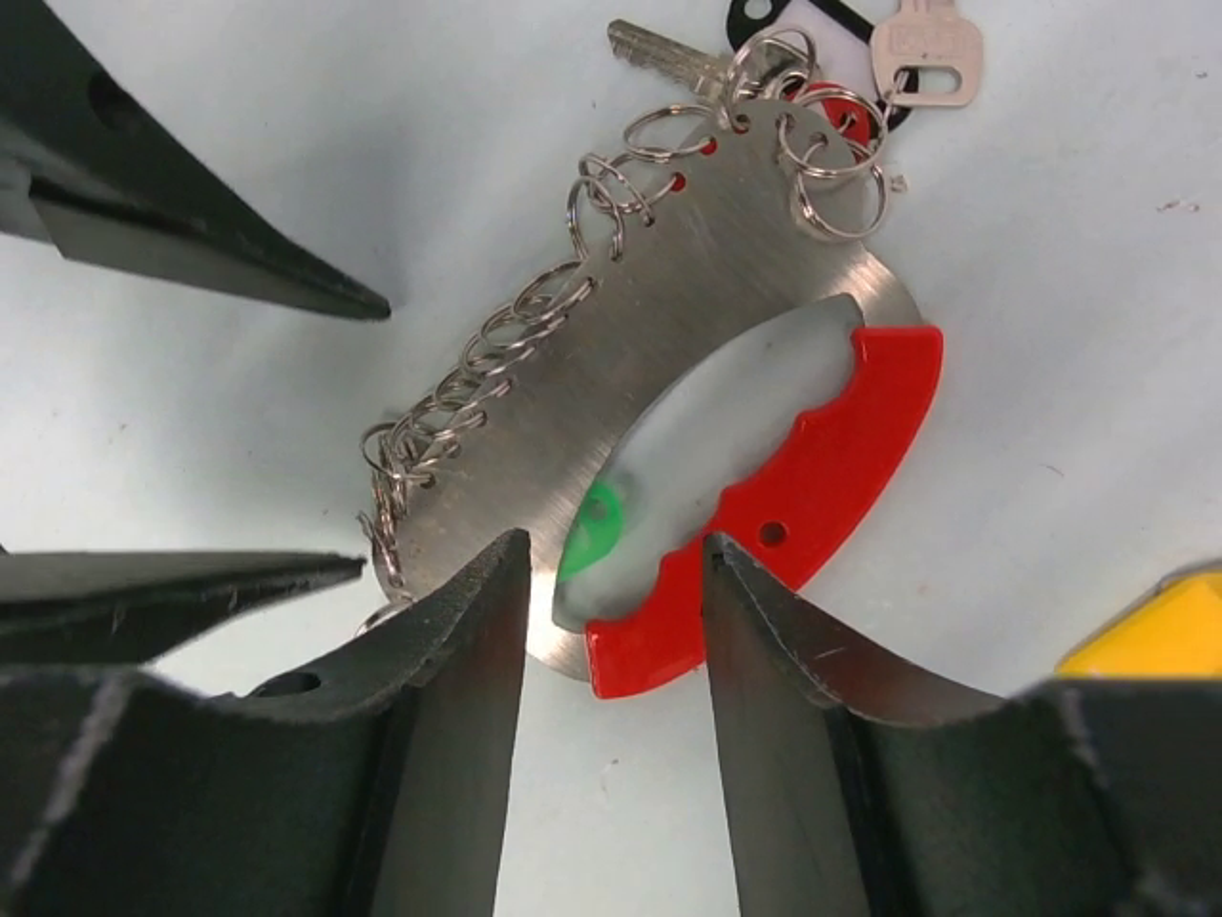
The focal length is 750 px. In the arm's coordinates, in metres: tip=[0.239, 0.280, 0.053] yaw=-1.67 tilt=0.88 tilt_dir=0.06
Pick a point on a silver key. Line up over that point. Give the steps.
Silver key: pixel (927, 37)
Going straight down, the gripper lands at: (644, 526)
Gap right in the image ~ 0.066 m
Gap up in the image ~ 0.111 m
Image right, in the arm's axes = (cos(yaw), sin(yaw)) = (cos(-1.67), sin(-1.67)) = (-0.099, -0.995)
Image up, in the arm's axes = (-sin(yaw), cos(yaw)) = (0.995, -0.099)
Move = gap right * image right + gap up * image up = 0.066 * (-0.099, -0.995) + 0.111 * (0.995, -0.099) = (0.104, -0.077) m
New position = tip + move = (0.239, 0.280) + (0.104, -0.077) = (0.343, 0.203) m
Distance to move = sqrt(0.104**2 + (-0.077)**2) = 0.129 m
Lined up before moving (within 0.02 m)? 0.129 >= 0.02, so no
